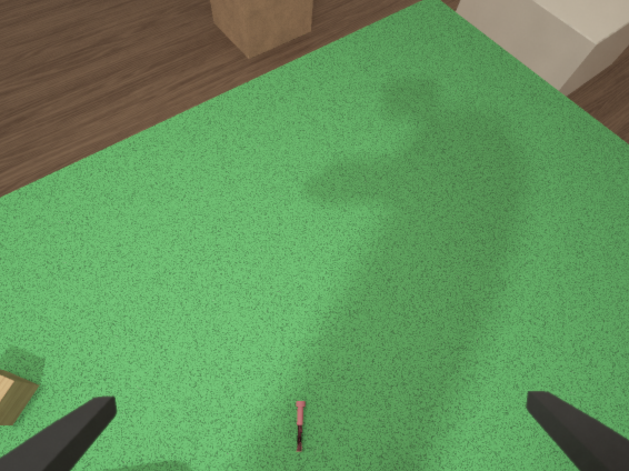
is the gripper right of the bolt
Yes
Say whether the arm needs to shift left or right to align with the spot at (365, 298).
Right
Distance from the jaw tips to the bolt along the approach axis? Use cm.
About 23.2 cm
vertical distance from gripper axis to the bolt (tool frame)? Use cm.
Down by 17.7 cm
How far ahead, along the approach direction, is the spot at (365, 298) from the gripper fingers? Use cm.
About 32.1 cm
